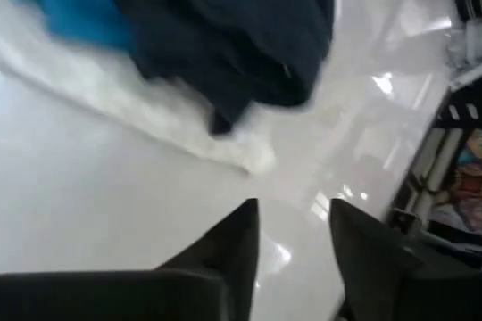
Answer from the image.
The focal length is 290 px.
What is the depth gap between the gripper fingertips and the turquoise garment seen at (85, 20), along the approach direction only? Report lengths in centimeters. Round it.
Roughly 12 centimeters.

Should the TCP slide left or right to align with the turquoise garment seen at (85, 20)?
left

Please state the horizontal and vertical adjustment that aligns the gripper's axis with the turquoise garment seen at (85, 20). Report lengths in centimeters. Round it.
14 centimeters to the left and 8 centimeters up.

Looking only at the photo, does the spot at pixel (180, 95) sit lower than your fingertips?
No.

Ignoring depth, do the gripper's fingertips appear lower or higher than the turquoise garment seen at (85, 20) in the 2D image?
Lower.

